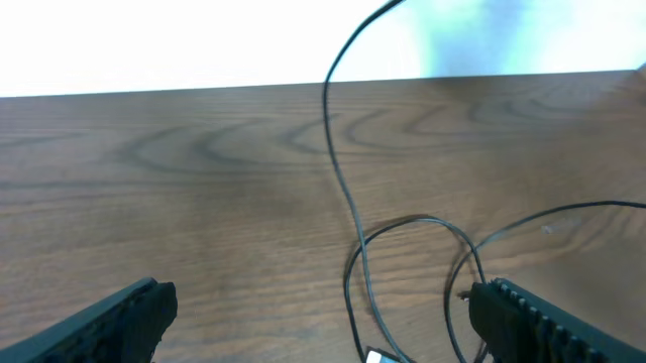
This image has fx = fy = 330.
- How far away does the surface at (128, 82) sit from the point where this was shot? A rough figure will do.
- Approx. 42 centimetres.
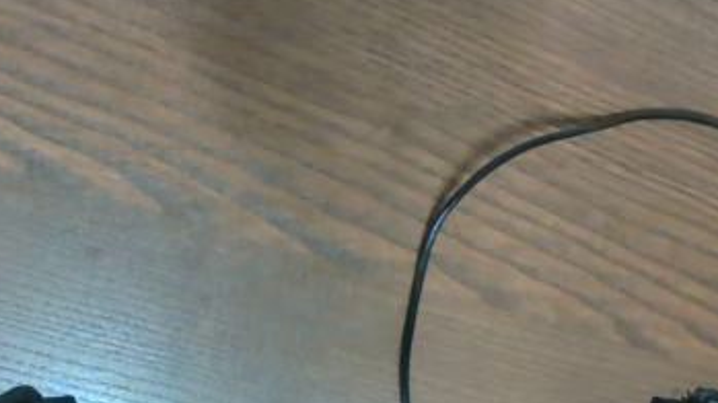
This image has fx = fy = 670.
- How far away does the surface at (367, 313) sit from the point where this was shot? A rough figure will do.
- Approx. 32 centimetres.
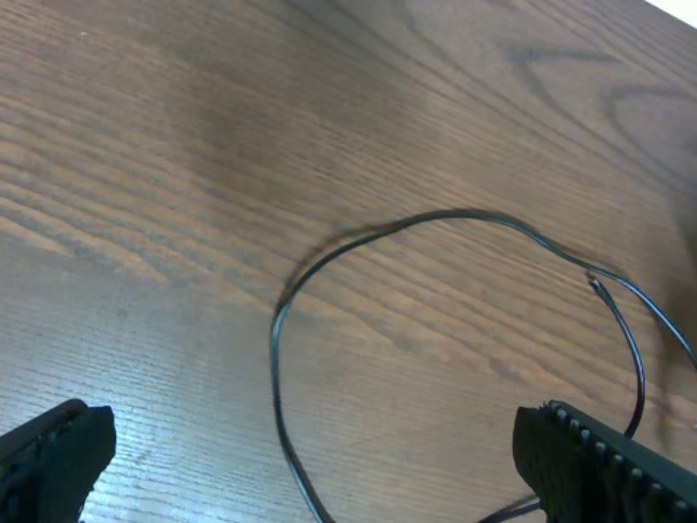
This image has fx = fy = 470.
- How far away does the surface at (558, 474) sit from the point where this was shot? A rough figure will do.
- Approx. 9 centimetres.
